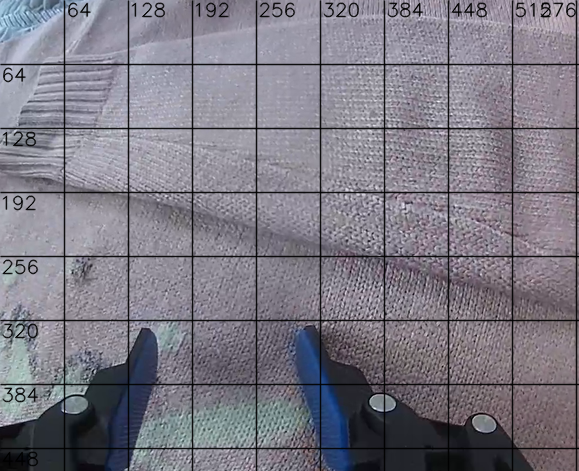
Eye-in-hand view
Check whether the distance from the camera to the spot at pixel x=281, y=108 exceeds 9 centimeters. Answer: Yes.
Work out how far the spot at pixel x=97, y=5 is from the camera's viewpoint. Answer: Around 21 centimeters.
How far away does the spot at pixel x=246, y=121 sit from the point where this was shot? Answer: Around 15 centimeters.
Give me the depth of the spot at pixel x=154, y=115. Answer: Around 16 centimeters.
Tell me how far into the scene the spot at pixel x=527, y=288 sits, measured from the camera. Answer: Around 10 centimeters.
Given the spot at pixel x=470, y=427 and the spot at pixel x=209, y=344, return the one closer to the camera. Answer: The spot at pixel x=470, y=427.
